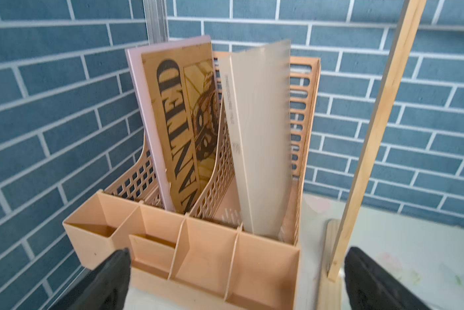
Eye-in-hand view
[INFO] the peach file organizer located at (201, 257) offset above or below gripper aim (wrist camera): Down: 229 millimetres
[INFO] end effector lateral offset to the peach file organizer located at (201, 257): Left: 52 millimetres
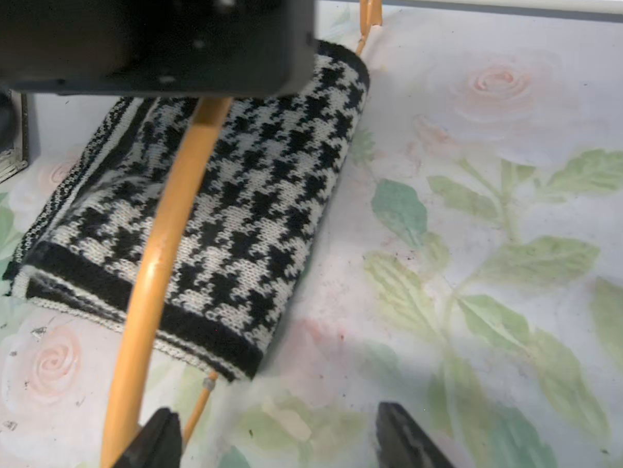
[INFO] the scarf located at (251, 198) offset above or below gripper aim (wrist camera): Up: 6 millimetres
[INFO] end effector lateral offset to the scarf located at (251, 198): Left: 12 millimetres
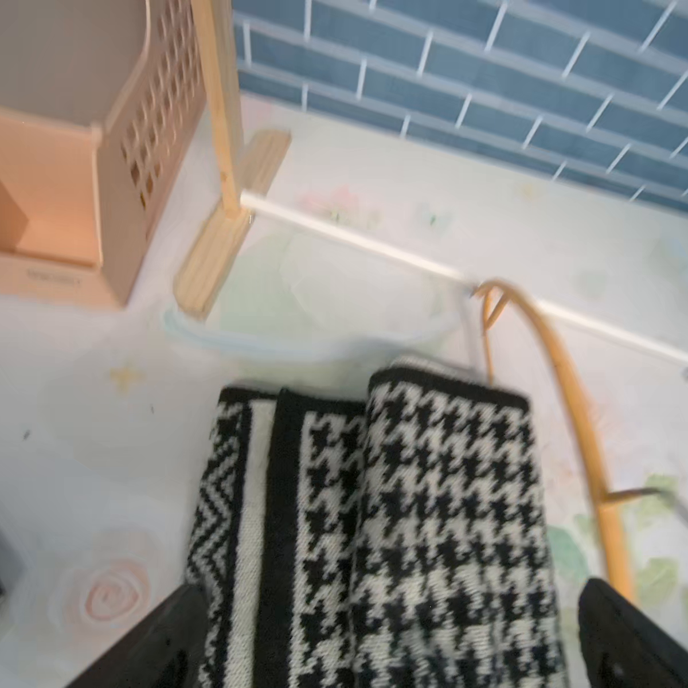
[INFO] end effector lateral offset to the folded black-and-white houndstooth scarf located at (443, 476): Right: 35 millimetres
